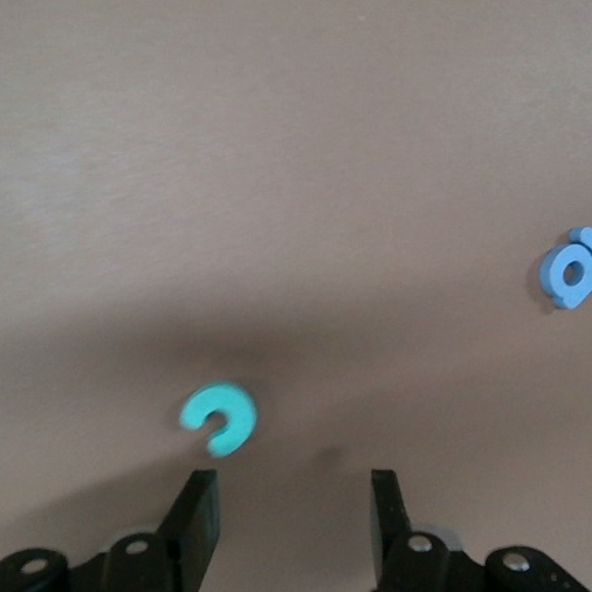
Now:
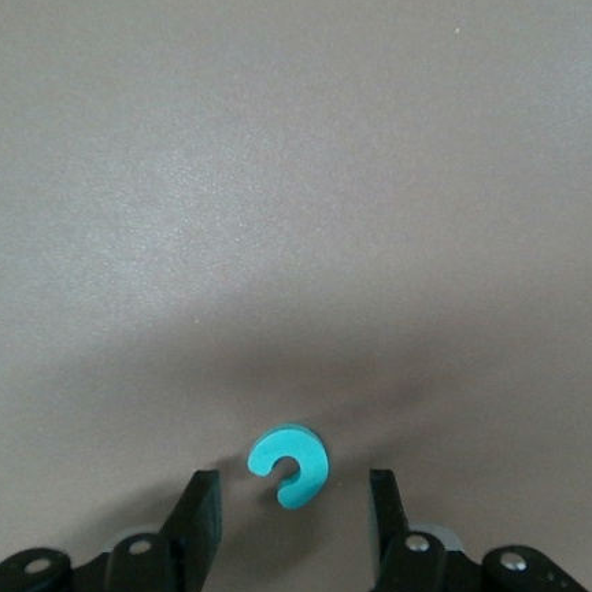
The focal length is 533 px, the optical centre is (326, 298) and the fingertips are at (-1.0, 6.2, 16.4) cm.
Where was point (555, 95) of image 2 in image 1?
[441, 91]
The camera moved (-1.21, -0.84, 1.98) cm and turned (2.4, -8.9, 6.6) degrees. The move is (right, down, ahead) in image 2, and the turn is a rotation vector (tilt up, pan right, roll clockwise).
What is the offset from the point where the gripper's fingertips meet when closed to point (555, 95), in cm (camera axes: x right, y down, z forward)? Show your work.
Match in image 1: (441, 91)
Lens distortion: small
Corrected for the turn = (441, 91) rotated by (-2.4, 8.9, -6.6) degrees = (504, 91)
Shift in x = 504 - 555 = -51 px
Pixels from centre = 504 - 326 = 178 px
Depth = (focal length * move right - pixels from centre * move ahead) / shift = (533 * (-1.21) - 178 * 1.98) / (-51) = (-644.93 - 352.44) / (-51) = -997.37 / (-51) = 19.6 cm
Right of the camera = (x - centre x) * depth / focal length = (555 - 326) * 19.6 / 533 = 8.4 cm
Down from the camera = (y - centre y) * depth / focal length = (95 - 298) * 19.6 / 533 = -7.5 cm
Offset = (right, down, depth) - fingertips = (8.4, -7.5, 19.6) - (-1.0, 6.2, 16.4) = (9.4, -13.7, 3.2) cm
Between the fingers? no
